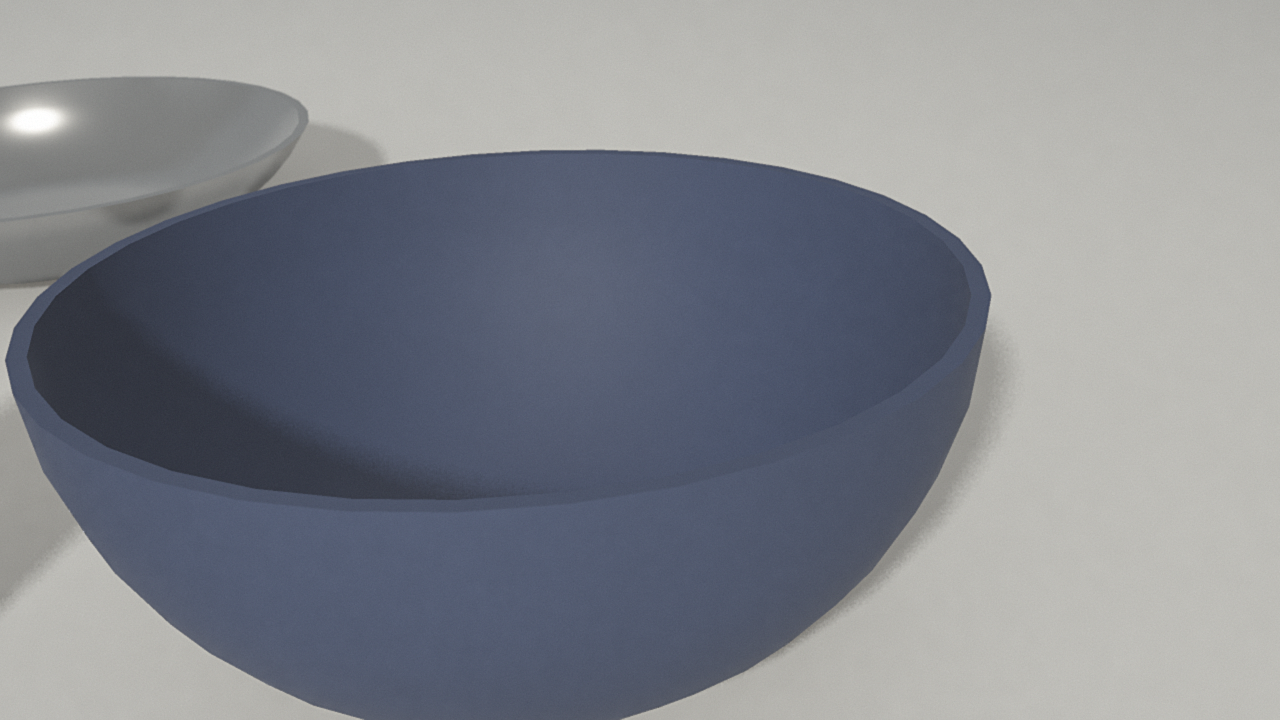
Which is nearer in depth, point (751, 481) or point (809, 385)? Point (751, 481).
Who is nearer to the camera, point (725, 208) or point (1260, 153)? Point (725, 208).
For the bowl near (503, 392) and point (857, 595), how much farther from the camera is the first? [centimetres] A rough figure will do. 4 centimeters.
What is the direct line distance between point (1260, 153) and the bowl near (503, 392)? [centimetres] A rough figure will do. 31 centimeters.
